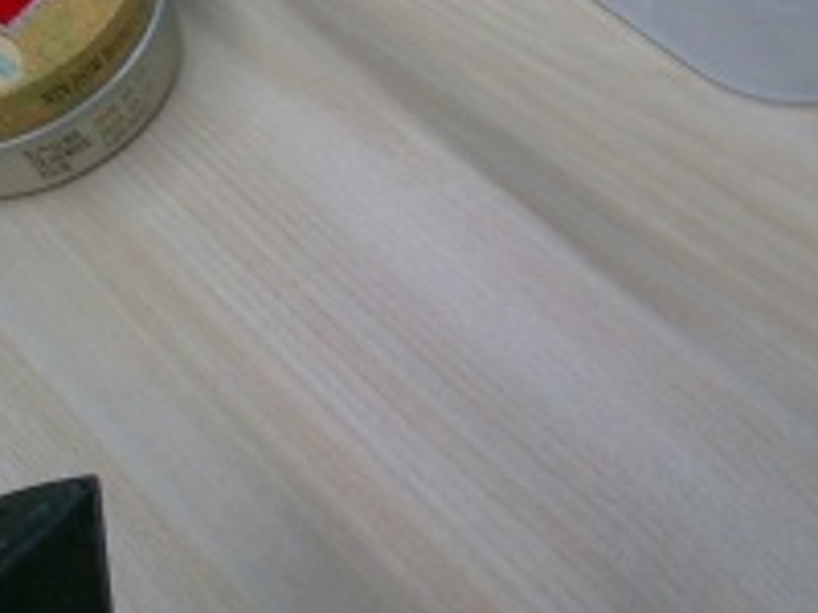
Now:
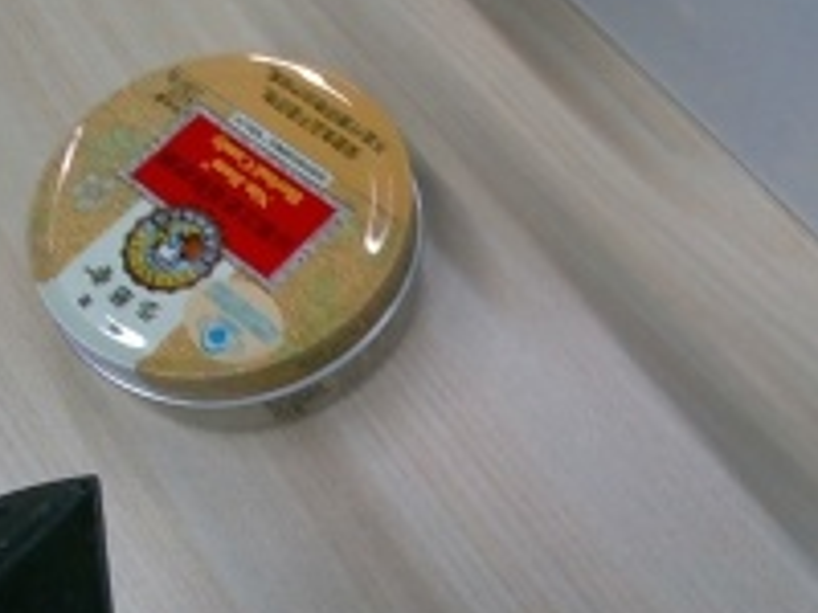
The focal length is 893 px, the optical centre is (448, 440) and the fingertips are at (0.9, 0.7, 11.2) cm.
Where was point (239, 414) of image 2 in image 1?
[5, 177]
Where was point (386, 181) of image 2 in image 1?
out of view
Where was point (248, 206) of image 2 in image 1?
out of view
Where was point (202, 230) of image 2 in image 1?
out of view
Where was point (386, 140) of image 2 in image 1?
out of view
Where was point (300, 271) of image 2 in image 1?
[37, 16]
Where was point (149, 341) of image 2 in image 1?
out of view
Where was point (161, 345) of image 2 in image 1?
out of view
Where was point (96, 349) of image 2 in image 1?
out of view
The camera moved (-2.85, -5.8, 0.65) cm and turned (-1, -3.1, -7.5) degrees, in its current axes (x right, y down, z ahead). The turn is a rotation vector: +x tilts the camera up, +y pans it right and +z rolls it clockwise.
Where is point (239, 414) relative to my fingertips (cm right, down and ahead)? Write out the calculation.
In image 1: (5, 177)
Lens distortion: small
Corrected for the turn = (5, 177) rotated by (1, 3.1, 7.5) degrees = (99, 115)
Shift in y = 115 − 414 = -299 px
Pixels from centre = 115 − 440 = -325 px
Depth = (focal length × move down − pixels from centre × move ahead) ÷ shift = (893 × (-5.8) − (-325) × 0.65) ÷ (-299) = (-5179.4 − (-211.25)) ÷ (-299) = -4968.15 ÷ (-299) = 16.6 cm
Right of the camera = (x − centre x) × depth ÷ focal length = (239 − 448) × 16.6 ÷ 893 = -3.9 cm
Down from the camera = (y − centre y) × depth ÷ focal length = (414 − 440) × 16.6 ÷ 893 = -0.5 cm
Offset = (right, down, depth) − fingertips = (-3.9, -0.5, 16.6) − (0.9, 0.7, 11.2) = (-4.8, -1.2, 5.4) cm
Would closing now pinch that exact spot? no
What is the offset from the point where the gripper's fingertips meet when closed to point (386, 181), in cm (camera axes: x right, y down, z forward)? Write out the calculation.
In image 1: out of view, so can't triangulate
Depth ≈ 15.9 cm
Right of the camera = (x − centre x) × depth ÷ focal length = (386 − 448) × 15.9 ÷ 893 = -1.1 cm
Down from the camera = (y − centre y) × depth ÷ focal length = (181 − 440) × 15.9 ÷ 893 = -4.6 cm
Offset = (right, down, depth) − fingertips = (-1.1, -4.6, 15.9) − (0.9, 0.7, 11.2) = (-2.0, -5.3, 4.7) cm
Would closing now pinch that exact spot? no
